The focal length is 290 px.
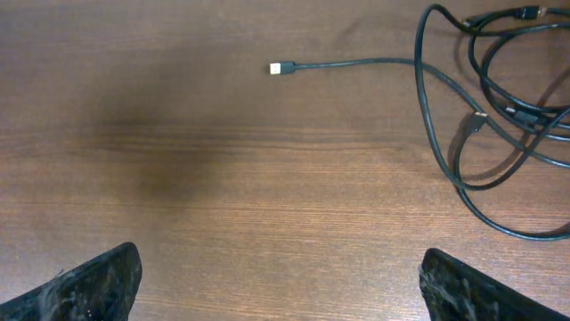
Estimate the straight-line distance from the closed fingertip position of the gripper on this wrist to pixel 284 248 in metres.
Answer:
0.223

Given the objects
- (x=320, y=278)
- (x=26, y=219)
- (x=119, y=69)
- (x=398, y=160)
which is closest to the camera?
(x=320, y=278)

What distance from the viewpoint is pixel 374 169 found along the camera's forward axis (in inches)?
12.80

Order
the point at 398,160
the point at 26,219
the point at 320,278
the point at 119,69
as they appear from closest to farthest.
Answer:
the point at 320,278 → the point at 398,160 → the point at 26,219 → the point at 119,69

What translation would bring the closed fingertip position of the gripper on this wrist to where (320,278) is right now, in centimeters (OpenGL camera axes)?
(3.9, -8.7, -20.0)

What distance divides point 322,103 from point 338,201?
12.3cm

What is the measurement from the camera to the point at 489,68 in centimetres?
35.0

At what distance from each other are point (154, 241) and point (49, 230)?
0.459 ft

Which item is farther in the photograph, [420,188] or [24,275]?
[24,275]

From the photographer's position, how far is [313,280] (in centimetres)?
29.5

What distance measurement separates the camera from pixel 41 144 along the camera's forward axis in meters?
0.394

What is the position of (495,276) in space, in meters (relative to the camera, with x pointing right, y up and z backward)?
(0.206, -0.113, -0.276)

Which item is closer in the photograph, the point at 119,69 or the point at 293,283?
the point at 293,283

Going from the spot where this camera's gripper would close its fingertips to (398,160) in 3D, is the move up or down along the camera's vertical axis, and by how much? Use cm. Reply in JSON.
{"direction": "up", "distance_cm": 3.3}

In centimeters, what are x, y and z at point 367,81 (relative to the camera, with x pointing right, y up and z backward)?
(10.7, 9.8, -36.4)

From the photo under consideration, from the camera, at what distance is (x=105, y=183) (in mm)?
362

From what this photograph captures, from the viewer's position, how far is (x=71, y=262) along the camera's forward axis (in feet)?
1.091

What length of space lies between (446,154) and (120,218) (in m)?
0.385

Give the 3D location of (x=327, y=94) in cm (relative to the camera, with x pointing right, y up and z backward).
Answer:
(5.7, 8.2, -36.5)

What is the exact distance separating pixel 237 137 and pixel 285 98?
7.9 cm

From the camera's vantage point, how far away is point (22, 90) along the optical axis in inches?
17.01

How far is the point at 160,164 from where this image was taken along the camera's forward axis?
0.361 metres

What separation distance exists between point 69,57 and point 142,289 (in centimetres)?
37.1

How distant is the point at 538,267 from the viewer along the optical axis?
10.80 inches

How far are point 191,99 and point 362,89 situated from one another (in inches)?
8.82

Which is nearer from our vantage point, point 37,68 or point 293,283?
point 293,283

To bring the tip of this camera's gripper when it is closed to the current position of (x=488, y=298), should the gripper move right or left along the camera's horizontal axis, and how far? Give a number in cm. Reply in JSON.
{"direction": "right", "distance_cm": 4.8}
